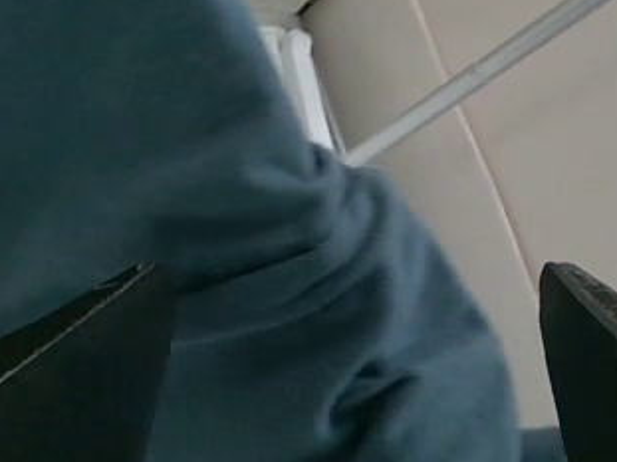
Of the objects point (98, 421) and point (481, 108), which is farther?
point (481, 108)

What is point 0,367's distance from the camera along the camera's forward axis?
97 mm

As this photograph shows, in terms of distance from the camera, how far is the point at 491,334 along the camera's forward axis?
0.572 ft

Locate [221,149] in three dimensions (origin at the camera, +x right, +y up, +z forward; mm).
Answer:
(-17, 16, 155)

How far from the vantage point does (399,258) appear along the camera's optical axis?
16.6 centimetres

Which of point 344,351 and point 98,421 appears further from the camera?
point 344,351

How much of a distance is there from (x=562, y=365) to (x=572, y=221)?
2.210 feet

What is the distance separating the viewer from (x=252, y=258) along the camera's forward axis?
6.41 inches

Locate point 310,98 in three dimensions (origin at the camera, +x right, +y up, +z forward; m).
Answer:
(0.003, 0.153, 0.888)

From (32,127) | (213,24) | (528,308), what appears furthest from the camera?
(528,308)

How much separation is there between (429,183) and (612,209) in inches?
8.67

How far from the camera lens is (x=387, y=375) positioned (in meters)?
0.16

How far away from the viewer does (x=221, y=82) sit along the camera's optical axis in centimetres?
15.2

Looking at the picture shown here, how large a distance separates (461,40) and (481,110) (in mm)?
81

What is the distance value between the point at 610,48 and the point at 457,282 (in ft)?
2.07

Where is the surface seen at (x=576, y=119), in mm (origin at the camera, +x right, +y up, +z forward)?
(269, 111, 753)

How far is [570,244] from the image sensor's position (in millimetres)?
773

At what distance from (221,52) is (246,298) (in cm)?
5.1

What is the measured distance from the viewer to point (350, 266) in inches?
6.37

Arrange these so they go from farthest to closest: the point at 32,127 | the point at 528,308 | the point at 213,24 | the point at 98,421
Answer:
the point at 528,308 > the point at 32,127 > the point at 213,24 > the point at 98,421

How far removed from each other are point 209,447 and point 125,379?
52 millimetres

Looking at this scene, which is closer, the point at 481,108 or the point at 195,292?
the point at 195,292

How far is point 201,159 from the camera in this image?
15.6 centimetres
